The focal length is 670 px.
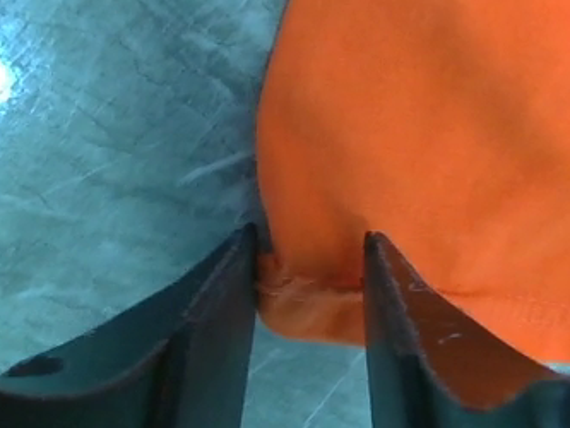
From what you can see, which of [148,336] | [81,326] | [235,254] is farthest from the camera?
[81,326]

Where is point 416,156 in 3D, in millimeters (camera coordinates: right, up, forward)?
(30, 13, 151)

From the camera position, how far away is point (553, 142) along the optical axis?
0.512ft

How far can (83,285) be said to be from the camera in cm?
15.0

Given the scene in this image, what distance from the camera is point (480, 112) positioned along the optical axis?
0.150 meters

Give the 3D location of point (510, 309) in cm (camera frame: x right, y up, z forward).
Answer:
(6.0, -2.5, 17.6)

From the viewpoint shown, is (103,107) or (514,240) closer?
(103,107)

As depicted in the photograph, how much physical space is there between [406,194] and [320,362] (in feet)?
0.165

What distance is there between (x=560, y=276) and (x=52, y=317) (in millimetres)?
126

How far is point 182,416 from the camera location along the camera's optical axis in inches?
3.51

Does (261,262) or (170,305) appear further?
(261,262)

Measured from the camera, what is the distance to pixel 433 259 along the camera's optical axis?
16.4 centimetres

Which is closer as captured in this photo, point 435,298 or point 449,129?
point 435,298

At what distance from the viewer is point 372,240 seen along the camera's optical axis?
0.457 ft

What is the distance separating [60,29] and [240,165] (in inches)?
1.77

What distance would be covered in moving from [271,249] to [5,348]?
62 mm

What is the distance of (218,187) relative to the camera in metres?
0.148

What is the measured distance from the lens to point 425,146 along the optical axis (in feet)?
0.495

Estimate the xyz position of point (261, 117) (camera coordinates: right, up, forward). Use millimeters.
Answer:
(-5, 21, 141)

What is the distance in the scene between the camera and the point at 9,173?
137 mm

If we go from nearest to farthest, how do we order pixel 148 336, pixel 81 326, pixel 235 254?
1. pixel 148 336
2. pixel 235 254
3. pixel 81 326

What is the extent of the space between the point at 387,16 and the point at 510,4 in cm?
2.8

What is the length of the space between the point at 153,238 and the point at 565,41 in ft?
0.339
